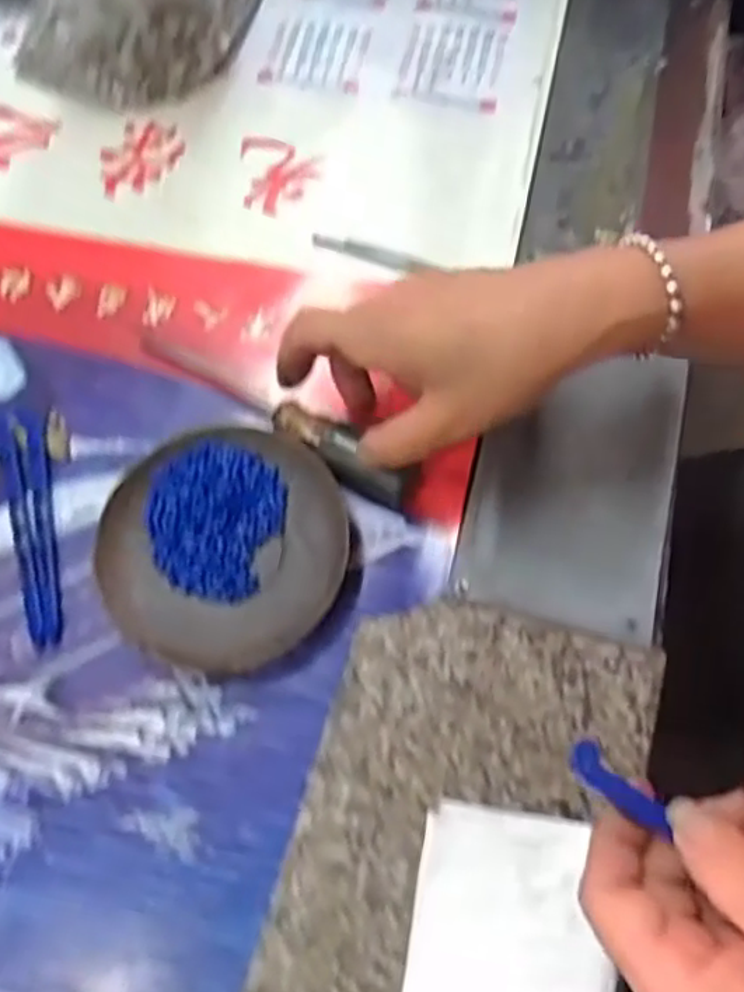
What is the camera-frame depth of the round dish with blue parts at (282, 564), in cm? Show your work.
Opposite edges: (93, 551), (352, 551)
Physical size across the view ≈ 12.2 cm
Size in pixels = 352 - 93 = 259 px
Focal length ≈ 820 px
Depth = focal length · physical size / size in pixels = 820 · 12.2 / 259 = 38.6 cm
